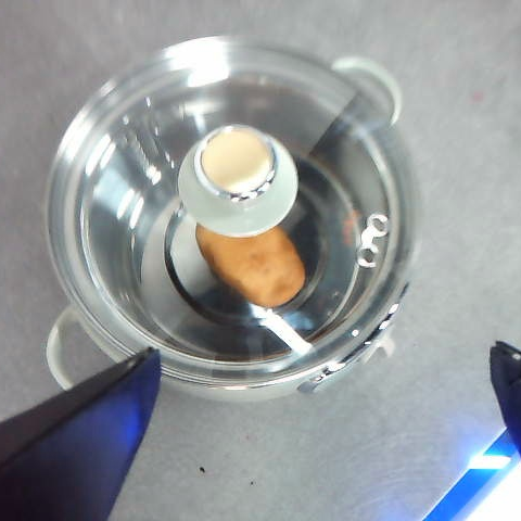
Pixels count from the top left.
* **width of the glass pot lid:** 244 mm
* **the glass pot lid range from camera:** 378 mm
